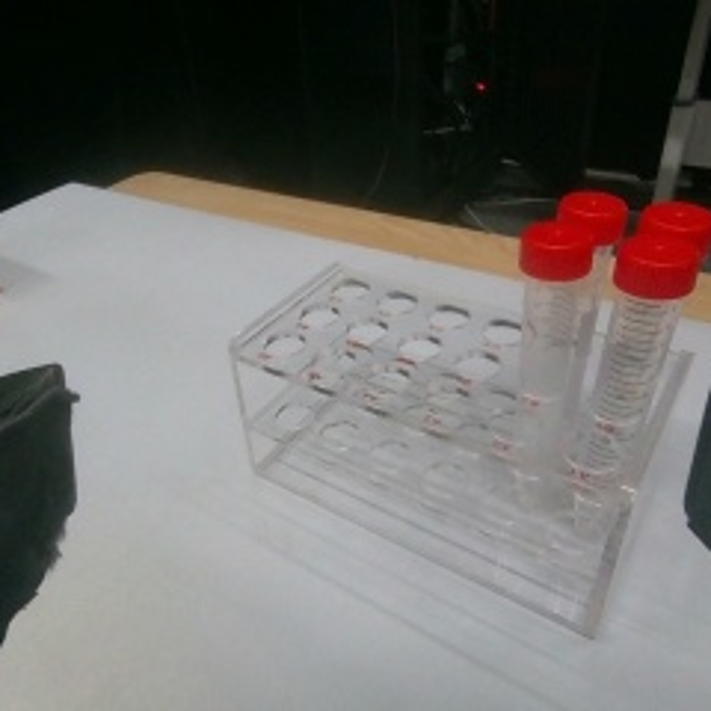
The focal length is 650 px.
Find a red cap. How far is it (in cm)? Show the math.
Pixel: (555, 244)
Opposite edges: (523, 247), (590, 256)
Size in pixels = √((590 - 523)² + (256 - 247)²) = 68 px
True size ≈ 1.9 cm
Distance from the camera = focal length · true size / size in pixels = 650 · 1.9 / 68 = 18.2 cm
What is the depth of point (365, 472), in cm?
28.7
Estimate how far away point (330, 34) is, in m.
1.440
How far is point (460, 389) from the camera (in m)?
0.229
